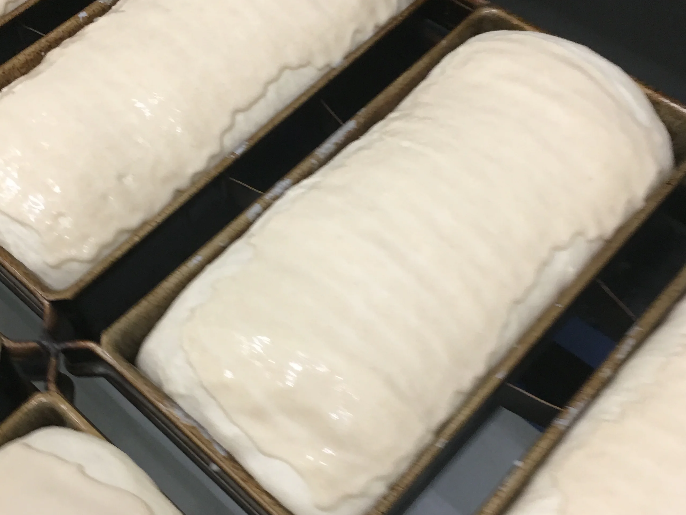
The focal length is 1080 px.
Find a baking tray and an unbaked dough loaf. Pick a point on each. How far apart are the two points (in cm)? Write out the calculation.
Baking tray: at (452, 433), depth ≈ 44.9 cm
Unbaked dough loaf: at (408, 270), depth ≈ 46.5 cm
Difference across the image ≈ 7.1 cm
Depth difference = 46.5 − 44.9 = 1.6 cm
Straight-line distance = √(difference across the image² + depth difference²) = √(7.1² + 1.6²) = 7.3 cm
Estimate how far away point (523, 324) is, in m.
0.479
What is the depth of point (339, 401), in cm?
44.6
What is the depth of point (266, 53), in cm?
54.5
